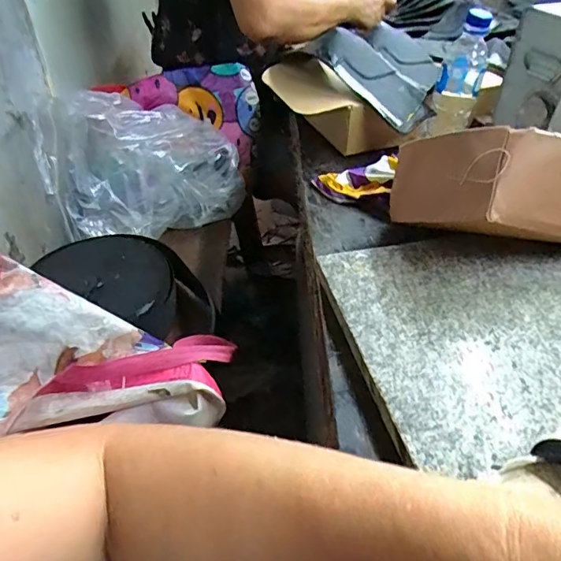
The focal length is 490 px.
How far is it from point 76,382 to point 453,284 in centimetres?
40.8

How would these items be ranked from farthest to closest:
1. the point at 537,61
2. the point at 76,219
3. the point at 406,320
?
the point at 76,219 > the point at 537,61 > the point at 406,320

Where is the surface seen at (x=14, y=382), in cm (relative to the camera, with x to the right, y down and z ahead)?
(-30.6, 11.8, 56.2)

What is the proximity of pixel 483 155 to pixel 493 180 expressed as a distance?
0.03 metres

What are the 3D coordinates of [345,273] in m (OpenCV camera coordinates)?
(0.064, -0.007, 0.480)

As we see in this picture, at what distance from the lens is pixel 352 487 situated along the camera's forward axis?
22.5cm

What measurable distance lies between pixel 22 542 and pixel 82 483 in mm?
34

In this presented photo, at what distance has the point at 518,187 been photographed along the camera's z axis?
425 mm

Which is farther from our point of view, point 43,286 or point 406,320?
point 43,286

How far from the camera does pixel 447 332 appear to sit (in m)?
0.43

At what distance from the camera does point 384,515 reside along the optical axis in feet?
0.69

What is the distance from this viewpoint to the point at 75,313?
0.59 meters

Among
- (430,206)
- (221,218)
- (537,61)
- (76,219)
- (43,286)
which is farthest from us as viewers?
(221,218)

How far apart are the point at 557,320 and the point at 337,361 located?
0.20m

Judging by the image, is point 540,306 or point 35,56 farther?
point 35,56

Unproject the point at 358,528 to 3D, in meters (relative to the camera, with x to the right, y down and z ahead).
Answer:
(0.034, 0.107, 0.210)

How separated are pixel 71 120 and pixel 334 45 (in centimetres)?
43.2

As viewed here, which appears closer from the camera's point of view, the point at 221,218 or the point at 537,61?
the point at 537,61

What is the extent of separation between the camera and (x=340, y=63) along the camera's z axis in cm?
67.4

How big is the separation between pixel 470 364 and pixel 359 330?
94mm

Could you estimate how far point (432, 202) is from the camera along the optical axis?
0.48 m

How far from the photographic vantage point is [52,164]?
819mm

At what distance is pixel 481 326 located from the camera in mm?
432
